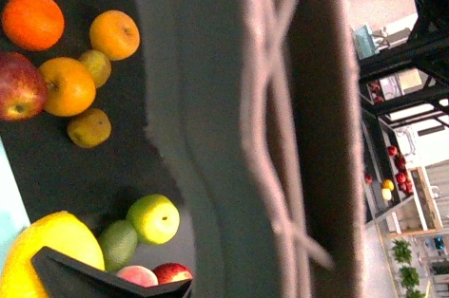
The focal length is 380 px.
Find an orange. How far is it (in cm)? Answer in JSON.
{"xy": [32, 17], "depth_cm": 48.5}
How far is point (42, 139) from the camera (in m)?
0.51
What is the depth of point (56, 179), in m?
0.52
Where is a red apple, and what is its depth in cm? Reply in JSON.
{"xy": [13, 83], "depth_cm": 43.3}
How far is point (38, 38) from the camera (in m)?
0.50
